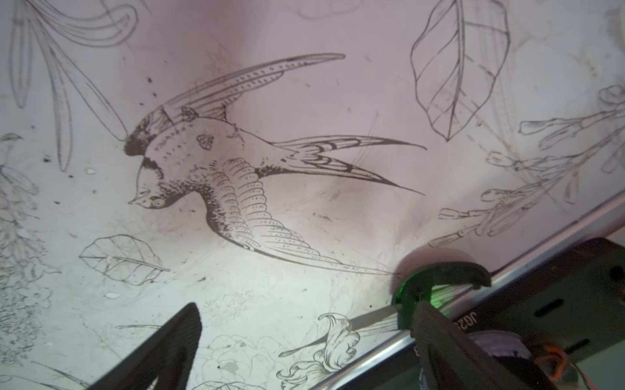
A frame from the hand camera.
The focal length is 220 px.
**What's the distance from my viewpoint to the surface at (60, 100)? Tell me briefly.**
10.0 centimetres from the camera.

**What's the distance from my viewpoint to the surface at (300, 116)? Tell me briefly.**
10.2 centimetres from the camera.

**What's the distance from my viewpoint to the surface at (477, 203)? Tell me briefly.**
11.5 centimetres from the camera.

